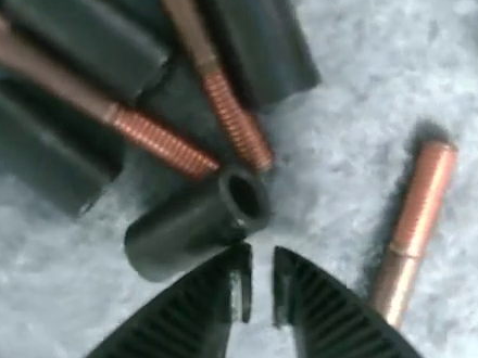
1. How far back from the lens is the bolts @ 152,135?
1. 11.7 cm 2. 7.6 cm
1
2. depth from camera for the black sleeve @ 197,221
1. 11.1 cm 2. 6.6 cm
1
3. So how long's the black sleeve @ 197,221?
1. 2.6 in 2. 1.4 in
2
